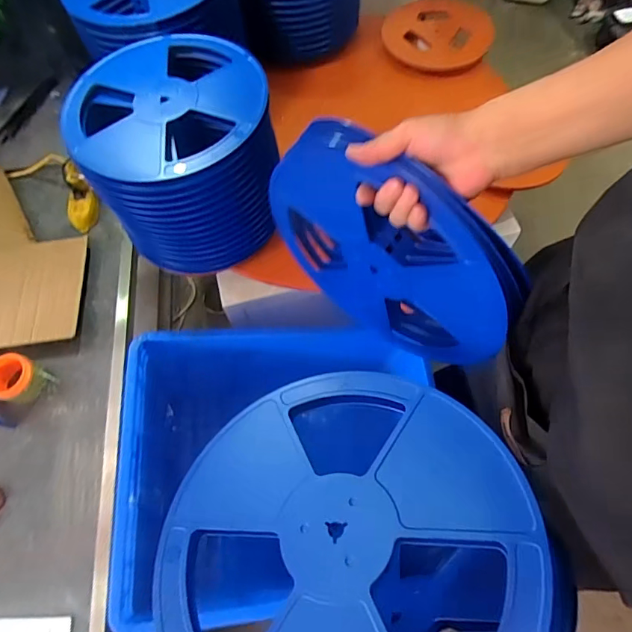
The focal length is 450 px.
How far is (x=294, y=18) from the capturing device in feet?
3.475

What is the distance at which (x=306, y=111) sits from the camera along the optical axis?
1158mm

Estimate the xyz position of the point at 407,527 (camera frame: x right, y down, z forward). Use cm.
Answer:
(7.6, 17.4, 36.9)

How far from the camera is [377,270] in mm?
535

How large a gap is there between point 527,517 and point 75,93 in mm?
848

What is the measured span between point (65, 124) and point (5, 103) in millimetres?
1726

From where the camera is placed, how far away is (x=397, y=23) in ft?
3.818

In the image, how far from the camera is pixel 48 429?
848mm

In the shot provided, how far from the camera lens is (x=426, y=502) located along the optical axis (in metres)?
0.383

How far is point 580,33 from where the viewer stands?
185.4 cm

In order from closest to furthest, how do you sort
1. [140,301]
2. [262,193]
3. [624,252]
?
[624,252] → [262,193] → [140,301]

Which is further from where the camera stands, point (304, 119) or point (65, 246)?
point (304, 119)

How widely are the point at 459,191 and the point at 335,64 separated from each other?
0.923m

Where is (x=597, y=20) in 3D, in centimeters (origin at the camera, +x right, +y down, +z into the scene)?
(118.4, -124.4, 188.4)

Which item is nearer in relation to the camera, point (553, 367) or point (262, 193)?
point (553, 367)

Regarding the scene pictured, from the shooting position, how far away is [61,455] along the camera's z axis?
2.734 ft

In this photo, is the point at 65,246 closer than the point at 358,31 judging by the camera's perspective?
Yes

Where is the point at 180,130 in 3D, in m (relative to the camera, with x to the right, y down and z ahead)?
(-0.216, -0.296, 0.713)

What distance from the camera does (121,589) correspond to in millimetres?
693

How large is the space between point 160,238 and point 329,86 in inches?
25.48

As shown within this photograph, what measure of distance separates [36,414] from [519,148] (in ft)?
2.993

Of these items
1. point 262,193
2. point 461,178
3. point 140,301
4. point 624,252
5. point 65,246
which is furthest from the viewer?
point 140,301

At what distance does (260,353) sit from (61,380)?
40.0cm
